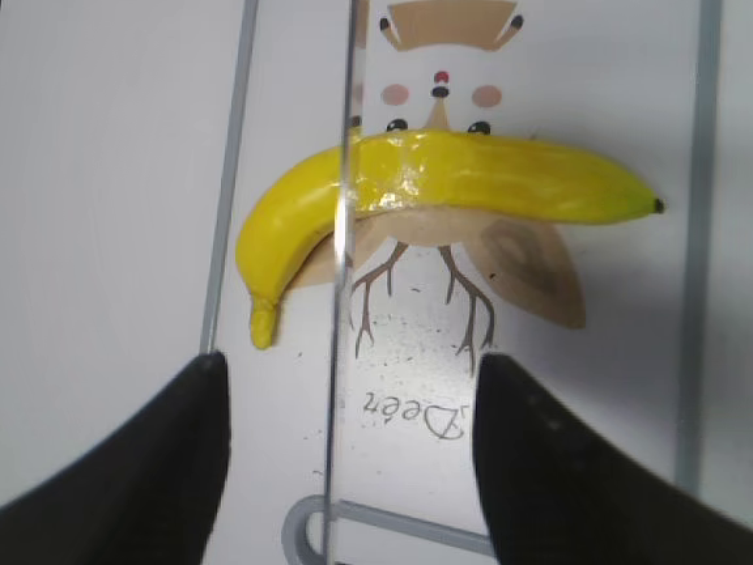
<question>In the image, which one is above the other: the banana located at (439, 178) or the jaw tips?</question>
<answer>the banana located at (439, 178)</answer>
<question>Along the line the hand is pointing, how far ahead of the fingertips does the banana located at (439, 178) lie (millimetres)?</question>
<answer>154 millimetres</answer>
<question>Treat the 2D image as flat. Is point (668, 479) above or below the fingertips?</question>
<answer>below</answer>
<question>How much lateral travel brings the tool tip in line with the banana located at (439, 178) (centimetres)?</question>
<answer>right 3.9 centimetres</answer>
